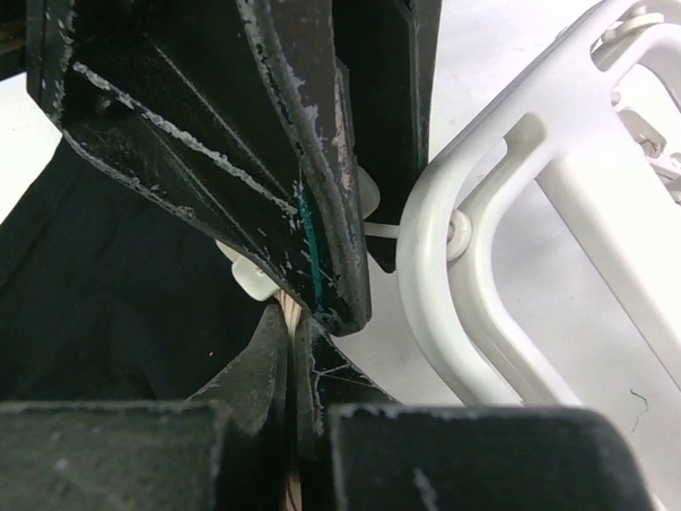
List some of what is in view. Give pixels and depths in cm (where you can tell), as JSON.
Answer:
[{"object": "white hanger", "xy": [599, 198]}, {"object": "black underwear", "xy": [70, 313], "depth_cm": 20.3}, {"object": "small dangling clip", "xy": [256, 282]}]

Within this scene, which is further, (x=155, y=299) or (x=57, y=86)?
(x=155, y=299)

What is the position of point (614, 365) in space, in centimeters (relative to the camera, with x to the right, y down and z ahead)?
(12.6, 5.1, 23.6)

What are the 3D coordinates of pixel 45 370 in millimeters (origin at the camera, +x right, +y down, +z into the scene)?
(-124, 48, 195)

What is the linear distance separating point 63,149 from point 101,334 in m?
0.092

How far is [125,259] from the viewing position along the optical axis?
0.213m

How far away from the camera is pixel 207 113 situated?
90 mm

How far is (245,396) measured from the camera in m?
0.079

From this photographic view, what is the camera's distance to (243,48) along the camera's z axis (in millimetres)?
77

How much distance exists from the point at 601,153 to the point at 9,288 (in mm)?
227

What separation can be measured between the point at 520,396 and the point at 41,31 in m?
0.115

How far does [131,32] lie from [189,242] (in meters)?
0.142

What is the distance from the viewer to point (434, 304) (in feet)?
0.329

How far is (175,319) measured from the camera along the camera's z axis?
0.684ft

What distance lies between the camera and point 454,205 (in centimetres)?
10.8

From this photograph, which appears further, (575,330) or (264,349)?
(575,330)

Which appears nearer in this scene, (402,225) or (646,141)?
(402,225)

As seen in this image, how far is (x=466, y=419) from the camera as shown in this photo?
0.035 meters
